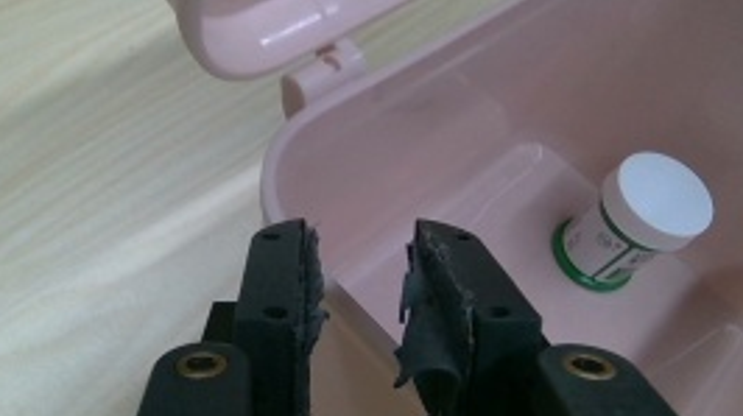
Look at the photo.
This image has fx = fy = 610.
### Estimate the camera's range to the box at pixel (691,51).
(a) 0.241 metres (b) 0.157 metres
a

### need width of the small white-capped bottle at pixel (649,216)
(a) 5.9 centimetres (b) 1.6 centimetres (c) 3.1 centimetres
c

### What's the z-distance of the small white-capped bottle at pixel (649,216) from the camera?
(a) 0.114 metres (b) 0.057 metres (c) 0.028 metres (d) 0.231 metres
d

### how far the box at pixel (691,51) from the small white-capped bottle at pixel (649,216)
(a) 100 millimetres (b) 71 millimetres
b

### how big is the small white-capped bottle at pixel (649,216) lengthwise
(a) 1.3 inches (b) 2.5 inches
b

